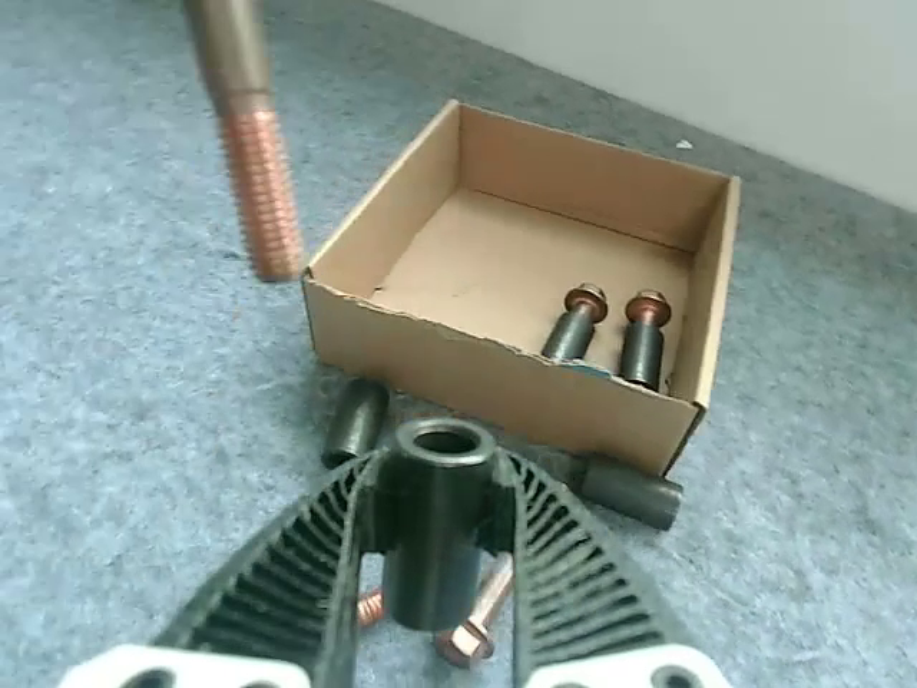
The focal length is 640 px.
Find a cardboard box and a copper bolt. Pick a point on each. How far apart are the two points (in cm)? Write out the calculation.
Cardboard box: at (437, 285), depth ≈ 31.6 cm
Copper bolt: at (224, 25), depth ≈ 8.8 cm
Offset in the image plane ≈ 2.1 cm
Depth offset = 31.6 − 8.8 = 22.8 cm
Distance = √(offset in the image plane² + depth offset²) = √(2.1² + 22.8²) = 22.9 cm
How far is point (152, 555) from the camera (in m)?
0.22
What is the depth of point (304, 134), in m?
0.41
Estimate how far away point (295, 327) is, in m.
0.29
